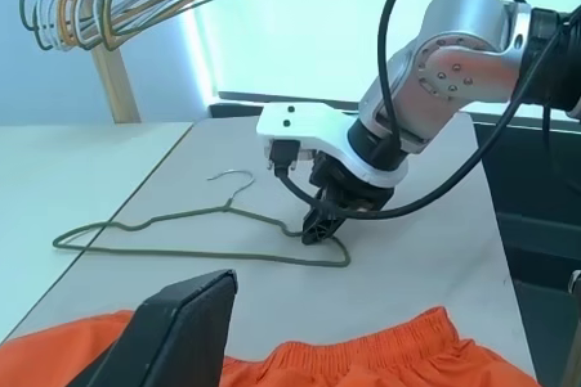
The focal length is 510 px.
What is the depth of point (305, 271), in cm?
42.3
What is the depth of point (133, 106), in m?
0.796
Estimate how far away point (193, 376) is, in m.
0.078
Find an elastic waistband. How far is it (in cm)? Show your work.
Position in the image: (429, 334)
Opposite edges: (283, 368), (453, 329)
Size in pixels = √((453 − 283)² + (368 − 329)²) = 174 px
Actual size ≈ 10.5 cm
Distance from the camera = focal length × actual size ÷ size in pixels = 510 × 10.5 ÷ 174 = 30.8 cm
